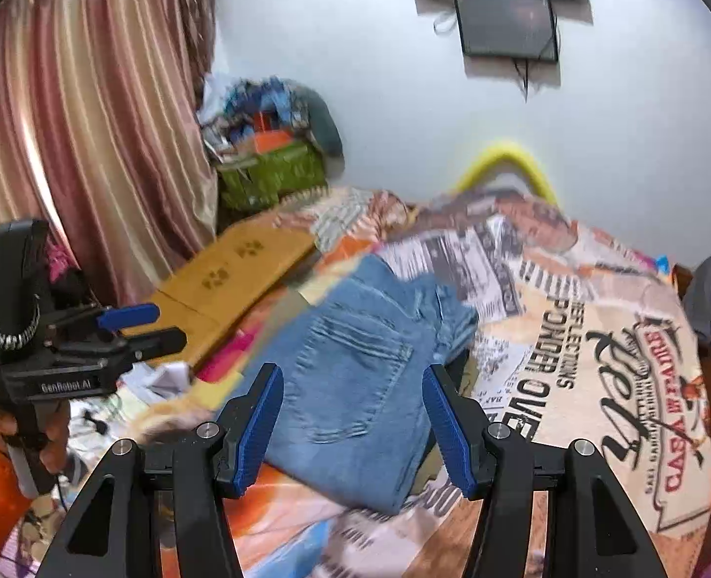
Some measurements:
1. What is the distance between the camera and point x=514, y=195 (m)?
around 0.574 metres
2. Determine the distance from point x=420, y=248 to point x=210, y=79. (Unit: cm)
around 179.6 centimetres
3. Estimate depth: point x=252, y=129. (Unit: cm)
around 135.7 centimetres
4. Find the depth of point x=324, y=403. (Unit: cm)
around 29.0 centimetres
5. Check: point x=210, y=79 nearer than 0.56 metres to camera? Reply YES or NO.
NO
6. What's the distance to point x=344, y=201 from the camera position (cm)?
around 94.2 centimetres
